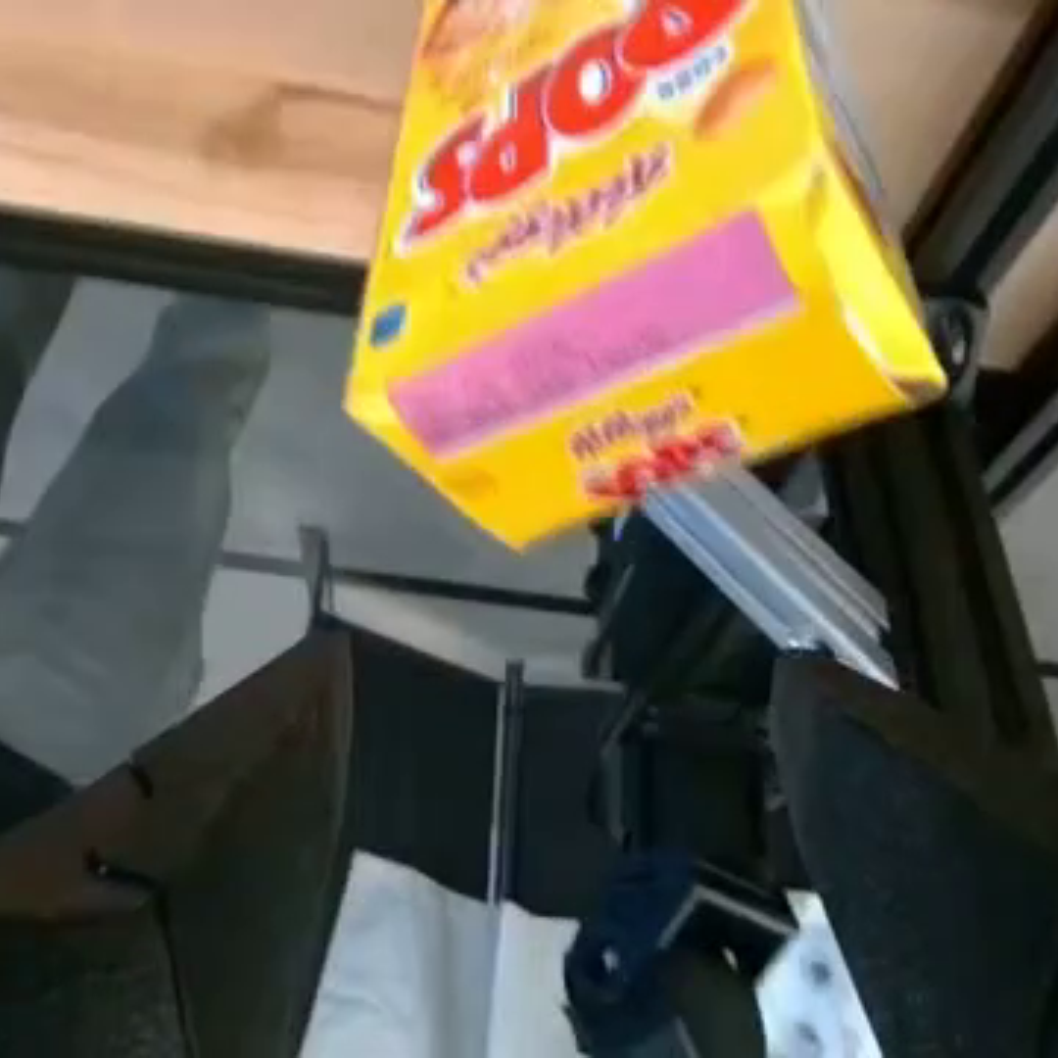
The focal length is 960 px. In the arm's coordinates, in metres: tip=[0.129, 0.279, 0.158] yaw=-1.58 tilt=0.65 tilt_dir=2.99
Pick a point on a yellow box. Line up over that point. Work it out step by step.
Yellow box: at (621, 251)
Spot straight below the gripper: (588, 424)
Error right in the image ≈ 0.002 m
Error up in the image ≈ 0.021 m
Image right, in the arm's axes = (cos(yaw), sin(yaw)) = (cos(-1.58), sin(-1.58)) = (-0.009, -1.000)
Image up, in the arm's axes = (-sin(yaw), cos(yaw)) = (1.000, -0.009)
Move = error right · image right + error up · image up = 0.002 · (-0.009, -1.000) + 0.021 · (1.000, -0.009) = (0.021, -0.002) m
Goal = tip + move = (0.129, 0.279) + (0.021, -0.002) = (0.150, 0.277) m
Length of the move = √(0.021² + (-0.002)²) = 0.021 m
Lined up to begin with (within 0.02 m)? 0.021 ≥ 0.02, so no
